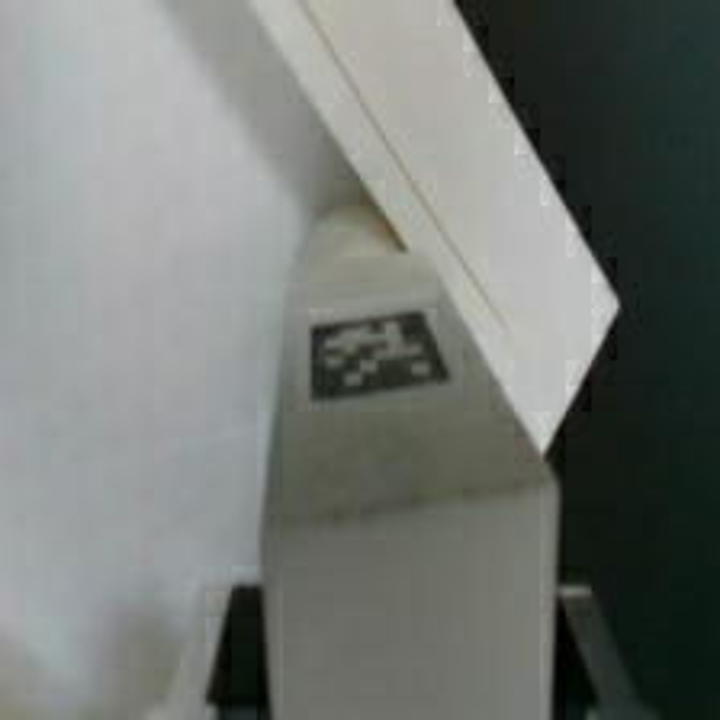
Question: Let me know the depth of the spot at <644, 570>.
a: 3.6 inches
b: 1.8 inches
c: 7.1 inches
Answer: c

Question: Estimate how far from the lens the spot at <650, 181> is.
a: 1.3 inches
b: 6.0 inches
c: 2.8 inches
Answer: b

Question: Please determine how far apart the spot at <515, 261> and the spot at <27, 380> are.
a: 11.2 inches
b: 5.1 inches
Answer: b

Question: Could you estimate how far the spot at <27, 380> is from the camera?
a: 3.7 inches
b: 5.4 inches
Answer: b

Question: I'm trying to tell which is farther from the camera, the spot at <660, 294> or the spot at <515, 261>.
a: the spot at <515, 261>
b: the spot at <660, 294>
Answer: b

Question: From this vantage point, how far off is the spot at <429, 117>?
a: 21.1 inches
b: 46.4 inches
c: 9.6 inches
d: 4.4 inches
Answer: d

